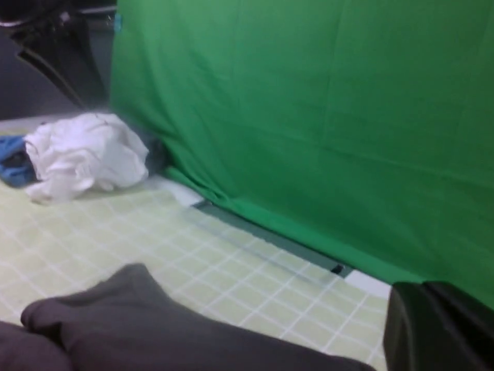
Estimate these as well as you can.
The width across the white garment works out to 7.5 inches.
